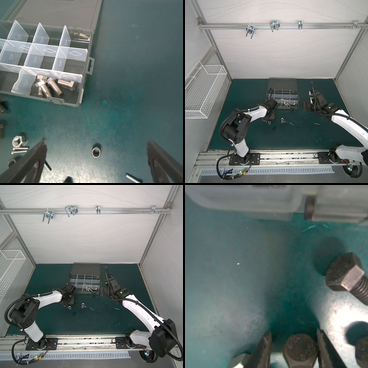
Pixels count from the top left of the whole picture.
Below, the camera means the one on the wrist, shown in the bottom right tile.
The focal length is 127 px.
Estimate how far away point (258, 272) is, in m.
0.091
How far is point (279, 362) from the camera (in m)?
0.101
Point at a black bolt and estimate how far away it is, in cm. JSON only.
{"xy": [300, 351], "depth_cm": 8.8}
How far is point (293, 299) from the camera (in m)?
0.093
